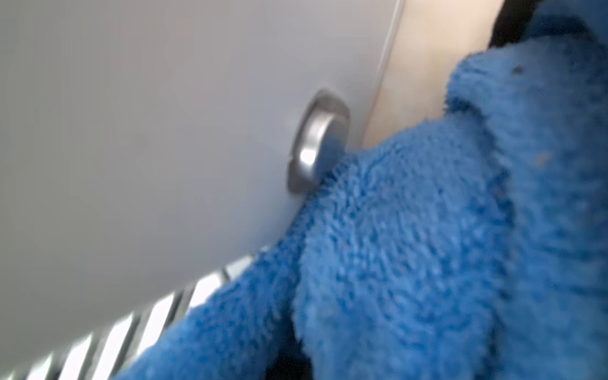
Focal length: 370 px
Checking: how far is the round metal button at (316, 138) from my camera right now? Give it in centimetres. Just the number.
7.1

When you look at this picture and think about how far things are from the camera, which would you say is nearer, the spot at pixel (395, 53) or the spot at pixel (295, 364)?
spot at pixel (295, 364)

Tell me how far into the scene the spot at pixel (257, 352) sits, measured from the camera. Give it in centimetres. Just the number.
7.4

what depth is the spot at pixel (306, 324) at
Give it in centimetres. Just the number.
6.7

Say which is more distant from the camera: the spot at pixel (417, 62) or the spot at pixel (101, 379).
spot at pixel (101, 379)

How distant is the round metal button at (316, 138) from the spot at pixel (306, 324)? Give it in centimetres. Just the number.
3.0

